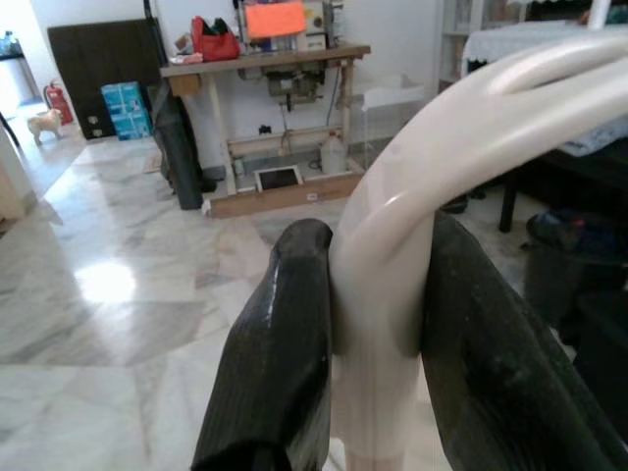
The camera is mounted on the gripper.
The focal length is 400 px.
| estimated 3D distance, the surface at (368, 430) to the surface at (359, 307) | 4.3 cm |
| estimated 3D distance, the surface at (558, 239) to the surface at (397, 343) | 117.7 cm |
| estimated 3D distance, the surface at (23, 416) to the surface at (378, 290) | 129.7 cm |
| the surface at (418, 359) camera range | 8.5 cm |
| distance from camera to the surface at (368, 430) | 9.8 cm |
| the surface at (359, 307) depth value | 7.4 cm |
